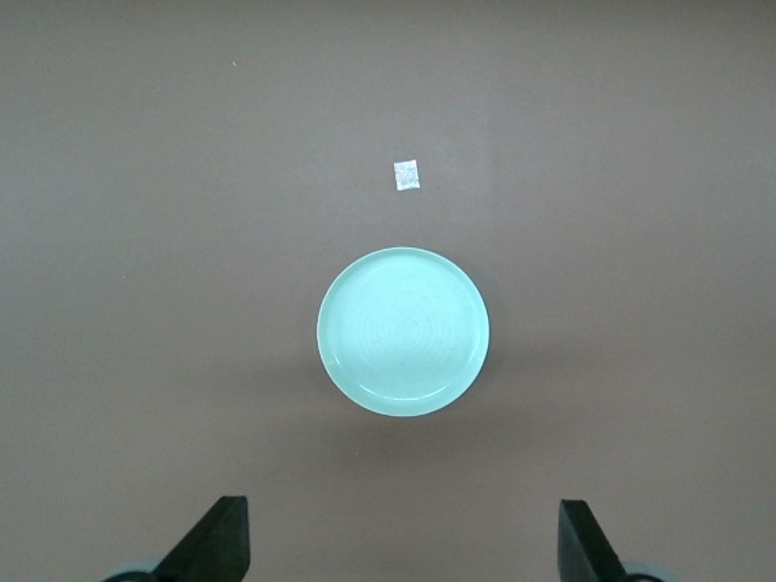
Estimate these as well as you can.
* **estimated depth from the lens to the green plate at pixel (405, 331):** 0.584 m
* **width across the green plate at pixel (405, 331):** 0.187 m
